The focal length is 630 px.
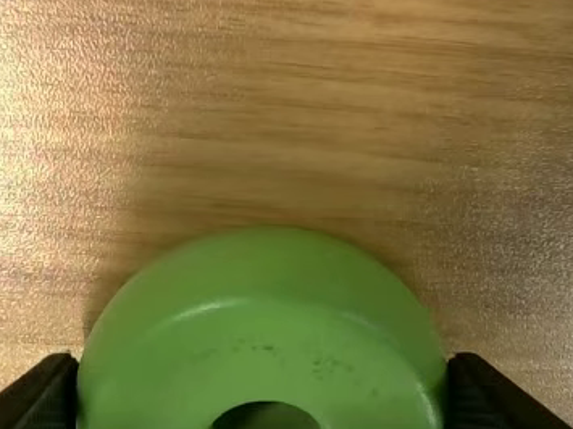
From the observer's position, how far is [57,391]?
0.083 meters

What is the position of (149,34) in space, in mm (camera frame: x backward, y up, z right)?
(-82, 24, -18)

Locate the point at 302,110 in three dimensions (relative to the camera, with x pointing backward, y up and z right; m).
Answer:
(-0.087, 0.015, 0.002)

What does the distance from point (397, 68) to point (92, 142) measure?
4.4cm

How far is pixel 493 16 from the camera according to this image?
0.083 meters

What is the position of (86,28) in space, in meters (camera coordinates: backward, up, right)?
(-0.081, 0.025, -0.027)

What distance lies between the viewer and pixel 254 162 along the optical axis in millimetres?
90

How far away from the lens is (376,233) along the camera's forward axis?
0.096 m

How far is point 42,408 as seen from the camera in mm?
79

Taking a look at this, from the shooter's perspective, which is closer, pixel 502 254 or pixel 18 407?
pixel 18 407

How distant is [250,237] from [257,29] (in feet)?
0.094

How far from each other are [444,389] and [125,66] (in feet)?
0.204

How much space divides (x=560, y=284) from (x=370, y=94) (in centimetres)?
4.5

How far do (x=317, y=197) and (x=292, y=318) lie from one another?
0.021 metres

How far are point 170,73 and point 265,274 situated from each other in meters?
0.030

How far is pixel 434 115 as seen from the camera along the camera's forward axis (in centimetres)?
8.9

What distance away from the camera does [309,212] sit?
0.308ft

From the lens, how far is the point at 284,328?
0.261 feet

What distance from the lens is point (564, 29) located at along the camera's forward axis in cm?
8.5
